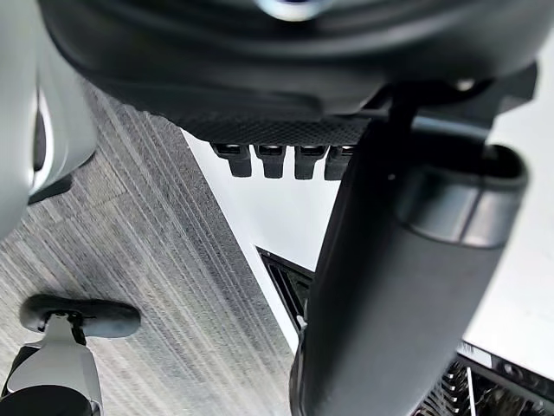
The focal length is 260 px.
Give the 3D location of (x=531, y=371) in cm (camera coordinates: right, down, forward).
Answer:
(16.4, 10.2, 17.1)

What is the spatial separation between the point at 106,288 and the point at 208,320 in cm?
23.2

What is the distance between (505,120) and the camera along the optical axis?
0.12 meters

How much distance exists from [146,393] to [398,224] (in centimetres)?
74.9

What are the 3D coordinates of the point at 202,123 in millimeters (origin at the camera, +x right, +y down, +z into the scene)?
(-26, -29, 76)

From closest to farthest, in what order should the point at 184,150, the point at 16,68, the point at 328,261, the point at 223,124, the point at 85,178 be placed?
the point at 328,261, the point at 223,124, the point at 16,68, the point at 85,178, the point at 184,150

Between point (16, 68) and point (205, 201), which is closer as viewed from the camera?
point (16, 68)

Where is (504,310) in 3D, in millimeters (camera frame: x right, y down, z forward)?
(136, 57, 163)

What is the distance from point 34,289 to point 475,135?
65.4cm

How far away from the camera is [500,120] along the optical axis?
116 millimetres

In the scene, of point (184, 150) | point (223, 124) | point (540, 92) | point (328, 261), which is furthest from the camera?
point (184, 150)

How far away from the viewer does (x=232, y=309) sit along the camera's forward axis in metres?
0.66

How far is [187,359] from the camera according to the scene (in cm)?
61.8

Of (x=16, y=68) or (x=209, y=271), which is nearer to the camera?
(x=16, y=68)

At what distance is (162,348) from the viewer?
0.58 meters

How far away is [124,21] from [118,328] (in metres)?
0.64

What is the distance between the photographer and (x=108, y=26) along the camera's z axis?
39mm

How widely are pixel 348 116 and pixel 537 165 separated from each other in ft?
0.35

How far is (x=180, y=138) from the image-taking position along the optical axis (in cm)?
54.2

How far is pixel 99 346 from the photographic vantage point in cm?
52.0

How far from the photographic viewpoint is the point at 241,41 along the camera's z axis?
0.131 ft

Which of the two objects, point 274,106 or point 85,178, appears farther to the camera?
point 85,178

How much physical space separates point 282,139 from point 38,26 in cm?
23.7
